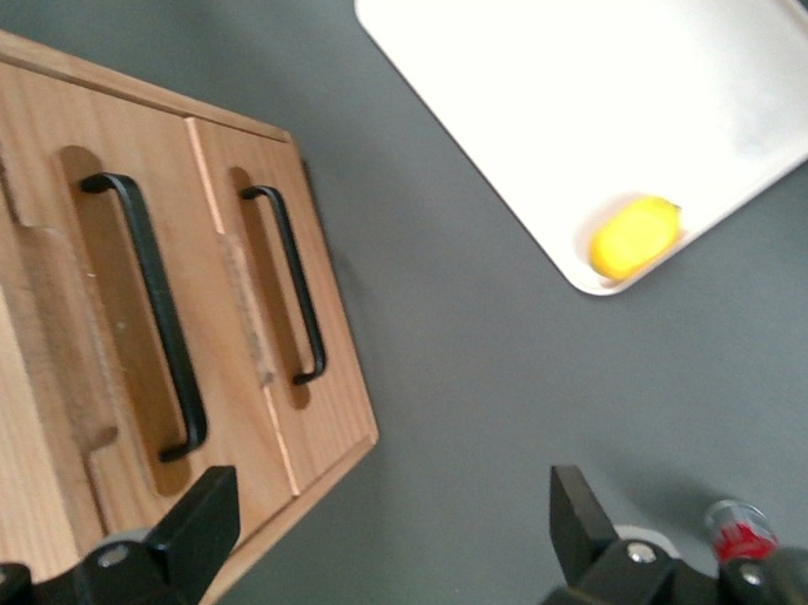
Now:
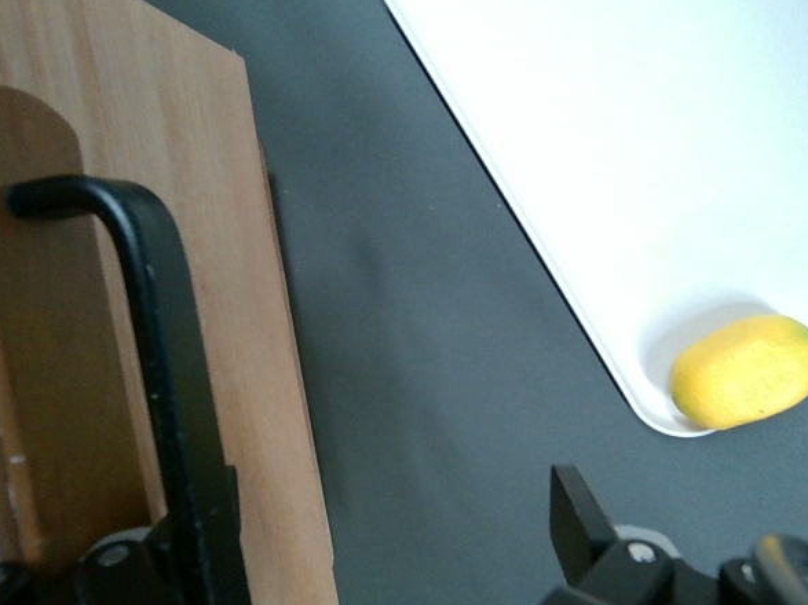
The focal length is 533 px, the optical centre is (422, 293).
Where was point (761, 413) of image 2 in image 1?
[644, 259]
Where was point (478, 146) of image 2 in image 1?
[439, 118]
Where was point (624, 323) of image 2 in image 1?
[555, 223]
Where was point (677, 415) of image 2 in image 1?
[601, 280]
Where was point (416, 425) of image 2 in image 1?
[425, 323]
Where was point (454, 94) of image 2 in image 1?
[419, 85]
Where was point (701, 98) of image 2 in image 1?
[581, 62]
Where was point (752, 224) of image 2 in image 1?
[628, 141]
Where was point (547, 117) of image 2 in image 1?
[482, 91]
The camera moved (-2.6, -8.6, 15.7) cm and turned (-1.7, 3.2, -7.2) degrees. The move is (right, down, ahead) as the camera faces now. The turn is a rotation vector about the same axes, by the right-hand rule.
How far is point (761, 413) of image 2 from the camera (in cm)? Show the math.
In image 1: (644, 259)
Lens distortion: small
With the camera's turn undone = (644, 259) rotated by (1.7, -3.2, 7.2) degrees = (614, 270)
Parallax in x = 614 - 761 = -147 px
Pixels from centre = 614 - 422 = 192 px
Depth = (focal length * move right - pixels from centre * move ahead) / parallax = (533 * (-2.6) - 192 * 15.7) / (-147) = (-1385.8 - 3014.4) / (-147) = -4400.2 / (-147) = 29.9 cm
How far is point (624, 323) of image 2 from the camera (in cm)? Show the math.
In image 1: (555, 223)
Lens distortion: small
With the camera's turn undone = (555, 223) rotated by (1.7, -3.2, 7.2) degrees = (533, 223)
Parallax in y = 223 - 323 = -100 px
Pixels from centre = 223 - 293 = -70 px
Depth = (focal length * move down - pixels from centre * move ahead) / parallax = (533 * (-8.6) - (-70) * 15.7) / (-100) = (-4583.8 - (-1099)) / (-100) = -3484.8 / (-100) = 34.8 cm
